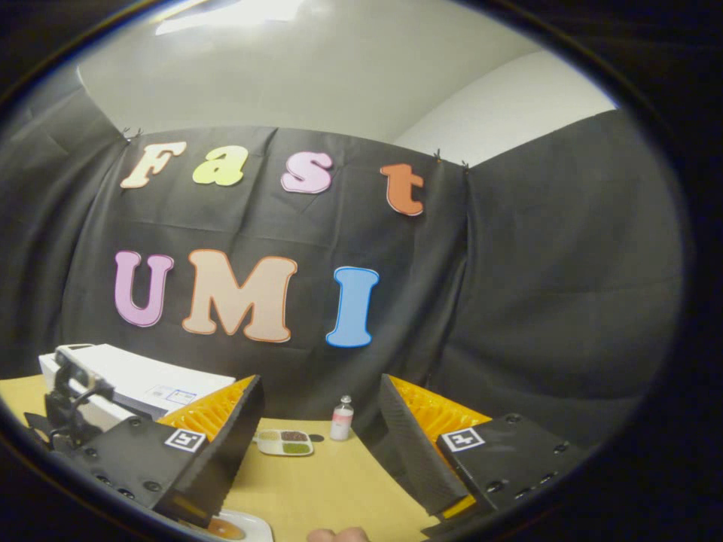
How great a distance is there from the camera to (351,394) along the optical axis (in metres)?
0.777

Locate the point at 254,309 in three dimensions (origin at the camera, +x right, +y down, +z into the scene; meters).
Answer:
(-0.354, 0.144, 0.735)

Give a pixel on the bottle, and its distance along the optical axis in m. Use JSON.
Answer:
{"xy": [340, 418], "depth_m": 0.601}

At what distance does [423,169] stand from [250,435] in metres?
1.196

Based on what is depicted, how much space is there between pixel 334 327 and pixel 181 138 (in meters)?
1.197

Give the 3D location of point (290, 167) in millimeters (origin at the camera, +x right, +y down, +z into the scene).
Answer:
(-276, -484, 872)

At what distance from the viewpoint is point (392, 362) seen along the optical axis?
0.838 metres

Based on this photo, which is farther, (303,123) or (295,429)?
(303,123)

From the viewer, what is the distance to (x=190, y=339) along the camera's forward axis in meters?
0.641

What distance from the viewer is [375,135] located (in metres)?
2.210

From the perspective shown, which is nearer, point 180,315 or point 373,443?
point 180,315

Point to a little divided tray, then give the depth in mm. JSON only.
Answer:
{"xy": [285, 441], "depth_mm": 516}

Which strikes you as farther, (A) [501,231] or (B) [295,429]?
(A) [501,231]

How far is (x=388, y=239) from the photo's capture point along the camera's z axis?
91.7 cm

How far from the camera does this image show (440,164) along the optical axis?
1.048 metres

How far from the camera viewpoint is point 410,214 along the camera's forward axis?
956 millimetres

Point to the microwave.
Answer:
[142,384]

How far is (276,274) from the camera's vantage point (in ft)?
2.551

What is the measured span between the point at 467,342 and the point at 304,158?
1050 mm

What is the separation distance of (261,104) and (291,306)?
2202 mm
